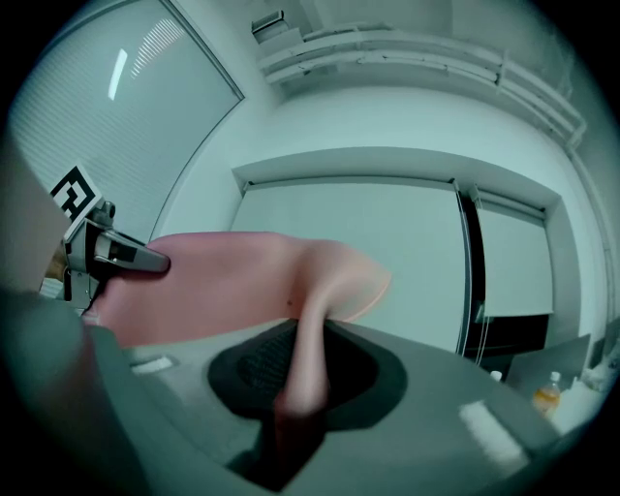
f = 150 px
Estimate depth: the surface at (222,137). Report lengths in m. Number only.

0.754

What's the depth to the surface at (371,175) in m? Number only.

0.689

Say whether the surface at (407,325) sits closer to the lens than the surface at (219,218) does. (Y/N)

Y

The surface at (427,302) vs the surface at (269,145): is the first one nearer the camera? (Y/N)

Y

Work out how far the surface at (263,174) is from the camera's viewpoint. Report lengths in m. Number only.

0.895

